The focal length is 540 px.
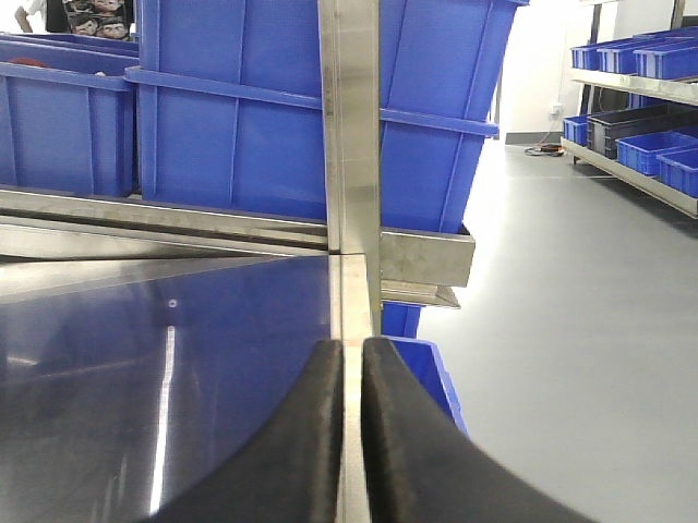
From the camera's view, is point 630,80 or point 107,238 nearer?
point 107,238

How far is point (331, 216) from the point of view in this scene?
2.095 feet

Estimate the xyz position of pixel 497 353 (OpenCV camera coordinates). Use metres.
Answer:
(0.521, 0.375, 1.868)

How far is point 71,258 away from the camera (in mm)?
661

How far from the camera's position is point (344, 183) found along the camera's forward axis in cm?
62.1

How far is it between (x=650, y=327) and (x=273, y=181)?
181.3 centimetres

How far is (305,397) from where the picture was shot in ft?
0.295

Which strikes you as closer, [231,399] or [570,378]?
[231,399]

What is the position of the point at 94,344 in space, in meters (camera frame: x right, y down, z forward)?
(-0.216, 0.086, 0.467)

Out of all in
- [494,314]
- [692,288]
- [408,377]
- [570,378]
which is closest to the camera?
[408,377]

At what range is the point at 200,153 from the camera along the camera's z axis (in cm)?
70.6

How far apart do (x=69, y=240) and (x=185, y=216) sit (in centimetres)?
13.8

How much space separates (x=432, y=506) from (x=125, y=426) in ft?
1.176

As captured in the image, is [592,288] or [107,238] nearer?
[107,238]

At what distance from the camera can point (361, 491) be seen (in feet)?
1.044

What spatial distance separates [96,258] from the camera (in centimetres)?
66.2

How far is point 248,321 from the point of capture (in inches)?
19.66

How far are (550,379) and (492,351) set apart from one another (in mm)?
217

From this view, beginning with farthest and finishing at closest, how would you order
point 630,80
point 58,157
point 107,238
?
point 630,80 → point 58,157 → point 107,238

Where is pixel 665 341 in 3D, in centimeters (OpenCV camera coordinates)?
(112.2, 34.0, 191.3)

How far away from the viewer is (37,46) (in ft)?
3.087

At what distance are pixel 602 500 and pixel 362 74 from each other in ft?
3.934

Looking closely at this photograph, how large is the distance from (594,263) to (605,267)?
0.066 meters
